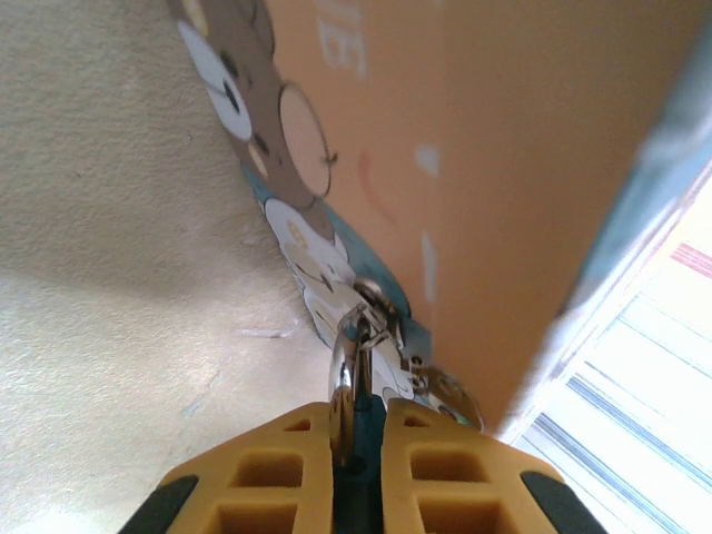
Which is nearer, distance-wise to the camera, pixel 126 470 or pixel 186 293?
pixel 186 293

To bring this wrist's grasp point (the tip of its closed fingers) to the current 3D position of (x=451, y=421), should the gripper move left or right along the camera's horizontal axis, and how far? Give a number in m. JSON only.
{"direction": "right", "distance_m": 0.018}

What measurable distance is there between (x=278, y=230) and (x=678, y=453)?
2.145 feet

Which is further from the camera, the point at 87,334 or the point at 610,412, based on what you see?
the point at 610,412

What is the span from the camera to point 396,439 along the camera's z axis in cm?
7.4

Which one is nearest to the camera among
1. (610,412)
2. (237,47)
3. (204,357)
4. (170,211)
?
(237,47)

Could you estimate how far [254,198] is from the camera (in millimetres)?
104

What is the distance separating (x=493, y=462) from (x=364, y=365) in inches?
1.12

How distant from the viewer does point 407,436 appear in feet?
0.245

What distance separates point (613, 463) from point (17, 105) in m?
0.698

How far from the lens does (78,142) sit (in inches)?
2.79

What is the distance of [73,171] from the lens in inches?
2.88

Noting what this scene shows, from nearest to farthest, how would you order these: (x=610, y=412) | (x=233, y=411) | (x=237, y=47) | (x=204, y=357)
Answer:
(x=237, y=47), (x=204, y=357), (x=233, y=411), (x=610, y=412)

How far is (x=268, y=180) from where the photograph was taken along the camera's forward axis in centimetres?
8.9

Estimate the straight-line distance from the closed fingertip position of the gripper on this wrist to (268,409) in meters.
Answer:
0.089

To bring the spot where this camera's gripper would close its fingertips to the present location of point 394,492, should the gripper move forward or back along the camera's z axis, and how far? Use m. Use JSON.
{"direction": "back", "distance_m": 0.033}

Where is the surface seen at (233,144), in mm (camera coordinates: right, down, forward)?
(-25, -25, 90)

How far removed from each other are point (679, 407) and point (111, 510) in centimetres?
65.0

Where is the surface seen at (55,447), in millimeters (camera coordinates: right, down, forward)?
(-73, 45, 106)

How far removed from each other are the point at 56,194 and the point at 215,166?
0.030 meters

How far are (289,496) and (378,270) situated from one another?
37 millimetres

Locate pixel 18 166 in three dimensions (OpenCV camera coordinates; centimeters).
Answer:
(-5.2, -1.5, 6.7)

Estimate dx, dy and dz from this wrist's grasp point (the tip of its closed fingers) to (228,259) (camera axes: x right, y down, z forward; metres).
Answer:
(-0.032, -0.035, 0.016)

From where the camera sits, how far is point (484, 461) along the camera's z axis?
0.068 meters

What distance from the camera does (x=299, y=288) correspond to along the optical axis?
0.433 ft

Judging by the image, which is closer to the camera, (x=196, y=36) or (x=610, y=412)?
(x=196, y=36)

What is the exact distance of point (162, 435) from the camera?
0.437ft
